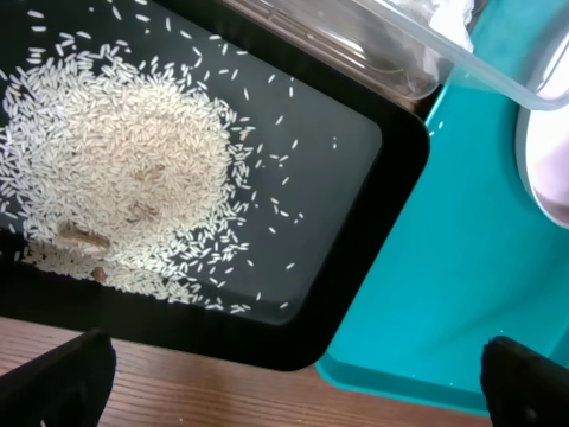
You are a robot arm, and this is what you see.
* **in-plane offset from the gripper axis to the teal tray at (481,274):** 16.1 centimeters right, 12.6 centimeters down
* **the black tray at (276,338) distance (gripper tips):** 20.1 centimeters
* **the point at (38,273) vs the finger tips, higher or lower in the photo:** higher
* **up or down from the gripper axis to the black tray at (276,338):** down
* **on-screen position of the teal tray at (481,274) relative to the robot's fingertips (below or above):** above
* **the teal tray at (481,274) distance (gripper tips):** 29.5 centimeters
